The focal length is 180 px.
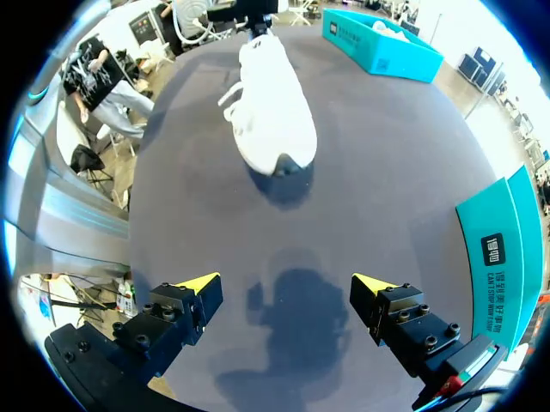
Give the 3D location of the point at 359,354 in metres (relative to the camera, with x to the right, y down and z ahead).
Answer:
(0.107, 0.213, 0.188)

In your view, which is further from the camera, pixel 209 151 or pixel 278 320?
pixel 209 151

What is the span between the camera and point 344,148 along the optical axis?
0.285 meters

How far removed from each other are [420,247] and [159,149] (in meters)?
0.546

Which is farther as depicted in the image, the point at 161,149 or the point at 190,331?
the point at 161,149

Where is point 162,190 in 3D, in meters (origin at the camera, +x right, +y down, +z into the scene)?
(-0.236, -0.040, 0.283)

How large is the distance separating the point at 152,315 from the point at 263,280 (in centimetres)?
19.0

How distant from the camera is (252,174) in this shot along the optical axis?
279 mm

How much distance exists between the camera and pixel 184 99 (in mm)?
365

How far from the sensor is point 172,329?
46mm

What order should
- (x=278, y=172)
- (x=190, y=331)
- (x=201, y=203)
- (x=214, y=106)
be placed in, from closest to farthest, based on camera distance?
(x=190, y=331), (x=278, y=172), (x=201, y=203), (x=214, y=106)

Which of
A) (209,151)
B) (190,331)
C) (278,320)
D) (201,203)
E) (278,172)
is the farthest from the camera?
(209,151)

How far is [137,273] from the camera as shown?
23.7cm

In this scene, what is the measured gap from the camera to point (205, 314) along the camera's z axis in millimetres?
76

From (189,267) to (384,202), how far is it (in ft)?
1.046

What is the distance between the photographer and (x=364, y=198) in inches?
10.14

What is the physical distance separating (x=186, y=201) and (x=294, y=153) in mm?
205

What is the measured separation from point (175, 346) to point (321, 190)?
253mm

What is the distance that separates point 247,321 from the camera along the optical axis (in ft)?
0.703

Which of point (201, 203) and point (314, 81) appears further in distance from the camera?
point (314, 81)

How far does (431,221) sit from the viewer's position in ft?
0.783

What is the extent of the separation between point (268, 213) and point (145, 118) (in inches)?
19.57

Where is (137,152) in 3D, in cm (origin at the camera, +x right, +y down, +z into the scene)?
(-37.9, -14.9, 32.4)
